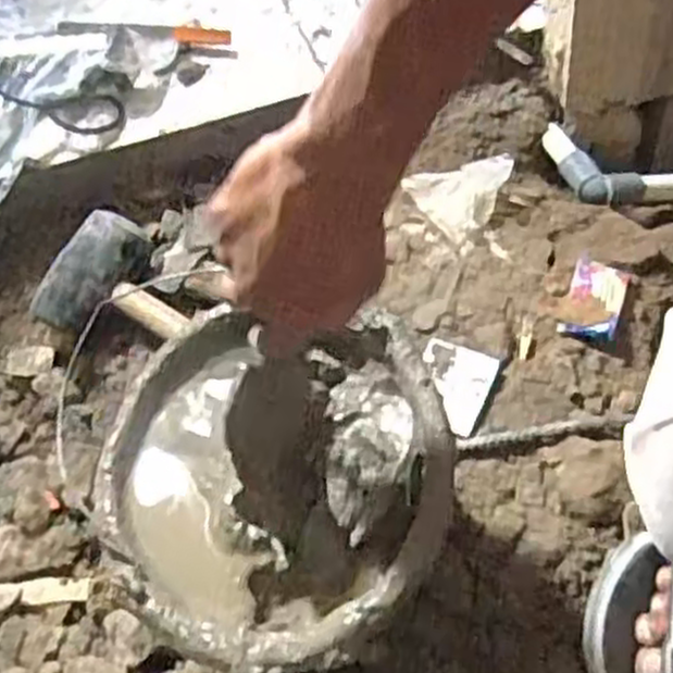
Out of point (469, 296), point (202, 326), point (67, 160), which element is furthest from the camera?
point (67, 160)

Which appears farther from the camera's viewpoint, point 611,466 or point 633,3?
point 633,3

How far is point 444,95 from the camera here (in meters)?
0.37

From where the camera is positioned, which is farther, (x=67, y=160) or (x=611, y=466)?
(x=67, y=160)

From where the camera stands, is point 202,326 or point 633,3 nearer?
point 202,326

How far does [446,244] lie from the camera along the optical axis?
31.53 inches

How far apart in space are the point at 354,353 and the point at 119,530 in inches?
7.37

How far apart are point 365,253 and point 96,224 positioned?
43.9 centimetres

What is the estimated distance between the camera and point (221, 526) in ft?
1.84

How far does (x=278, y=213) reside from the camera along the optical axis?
0.40m

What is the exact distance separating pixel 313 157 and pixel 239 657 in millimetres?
282

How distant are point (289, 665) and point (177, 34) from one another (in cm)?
66.9

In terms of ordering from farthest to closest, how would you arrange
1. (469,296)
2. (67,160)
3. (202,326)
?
(67,160) → (469,296) → (202,326)

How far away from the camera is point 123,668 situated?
68.5cm

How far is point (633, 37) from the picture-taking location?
820 millimetres

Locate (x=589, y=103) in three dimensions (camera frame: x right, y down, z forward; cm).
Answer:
(27.4, -25.3, 88.2)

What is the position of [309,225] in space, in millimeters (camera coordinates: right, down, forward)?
(-12, -55, 407)

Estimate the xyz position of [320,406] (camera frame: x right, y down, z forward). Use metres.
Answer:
(-0.009, 0.045, 0.616)

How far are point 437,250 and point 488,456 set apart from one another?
211 millimetres

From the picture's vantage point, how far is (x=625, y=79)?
863 mm

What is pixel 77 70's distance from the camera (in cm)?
83.3

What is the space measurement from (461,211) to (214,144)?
0.26 m

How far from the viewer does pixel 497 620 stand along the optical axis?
0.63 m
